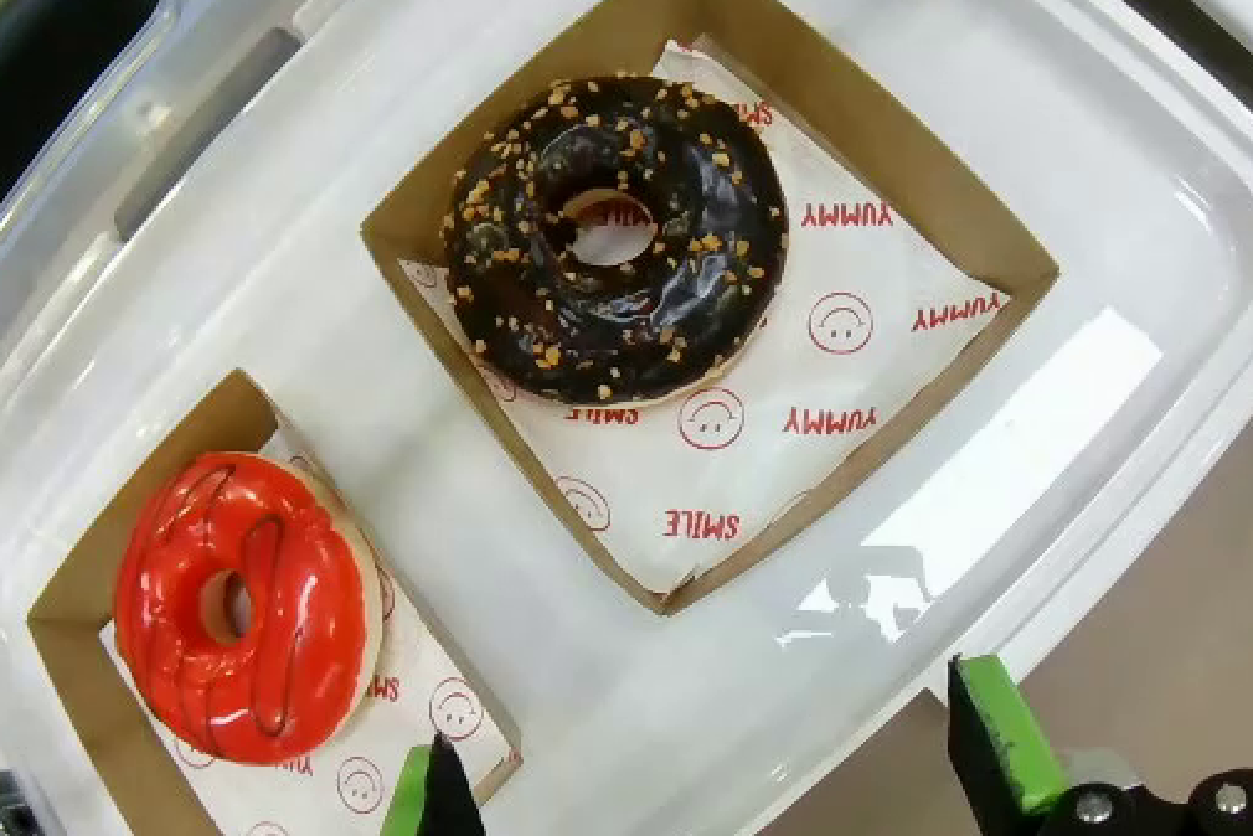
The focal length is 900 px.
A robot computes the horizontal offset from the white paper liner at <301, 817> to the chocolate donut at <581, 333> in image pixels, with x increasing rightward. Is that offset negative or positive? positive
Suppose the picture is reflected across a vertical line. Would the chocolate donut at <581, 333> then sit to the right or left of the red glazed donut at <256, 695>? left
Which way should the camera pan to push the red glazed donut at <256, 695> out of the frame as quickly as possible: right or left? right
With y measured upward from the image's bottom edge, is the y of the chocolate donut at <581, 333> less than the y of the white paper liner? no
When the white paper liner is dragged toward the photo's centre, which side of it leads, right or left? right
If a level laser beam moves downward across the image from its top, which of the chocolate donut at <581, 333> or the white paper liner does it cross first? the chocolate donut
